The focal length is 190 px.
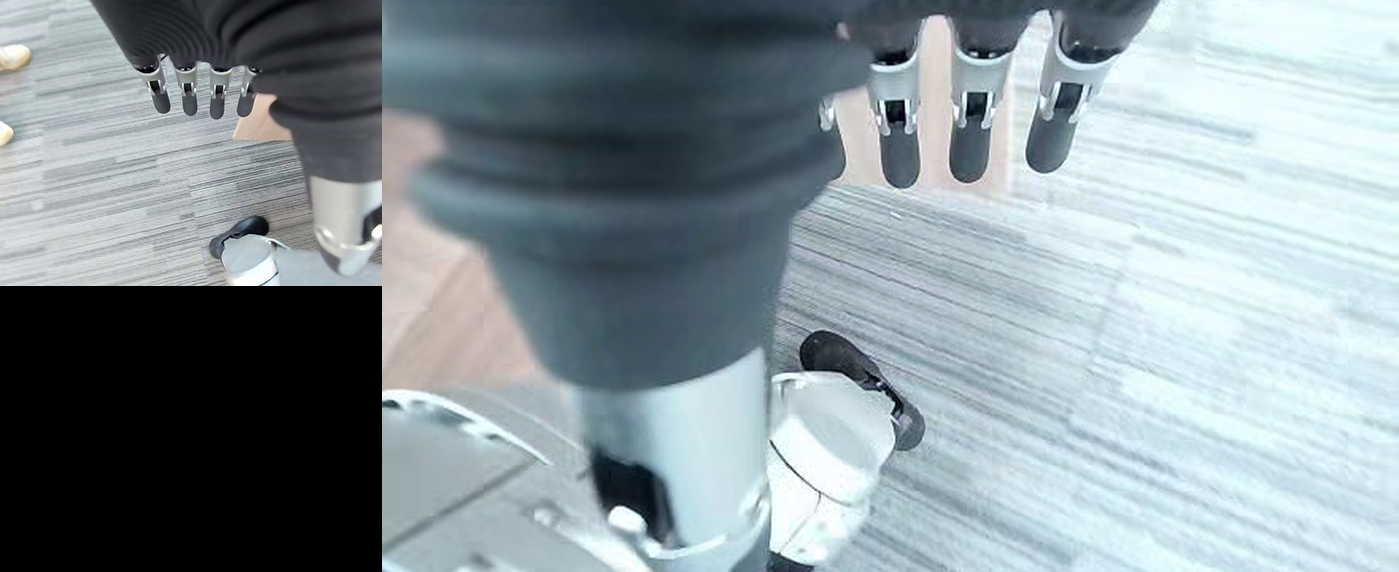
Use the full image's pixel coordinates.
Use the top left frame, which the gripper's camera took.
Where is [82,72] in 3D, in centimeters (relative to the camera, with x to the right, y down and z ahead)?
(-39.4, -28.5, 65.6)

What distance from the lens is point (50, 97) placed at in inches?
24.89

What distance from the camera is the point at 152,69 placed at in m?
0.109

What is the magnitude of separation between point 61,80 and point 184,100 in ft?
2.256

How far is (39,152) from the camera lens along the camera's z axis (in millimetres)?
583

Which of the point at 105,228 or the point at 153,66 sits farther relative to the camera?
the point at 105,228

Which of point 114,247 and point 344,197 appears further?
point 114,247

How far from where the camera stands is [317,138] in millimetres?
62

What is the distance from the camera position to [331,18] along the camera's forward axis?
4.0 centimetres

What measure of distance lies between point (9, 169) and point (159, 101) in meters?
0.688

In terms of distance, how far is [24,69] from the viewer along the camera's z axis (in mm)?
663

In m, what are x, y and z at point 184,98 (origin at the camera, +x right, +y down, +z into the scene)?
(-0.010, -0.051, 0.172)

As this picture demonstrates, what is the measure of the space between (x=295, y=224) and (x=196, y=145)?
35.4cm

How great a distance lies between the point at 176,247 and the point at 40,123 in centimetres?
58.1

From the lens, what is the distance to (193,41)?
2.78 inches

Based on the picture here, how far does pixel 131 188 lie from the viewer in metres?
0.550

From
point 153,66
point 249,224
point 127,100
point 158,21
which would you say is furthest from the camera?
point 127,100

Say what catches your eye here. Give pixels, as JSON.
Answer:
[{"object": "carpet", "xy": [108, 178]}]
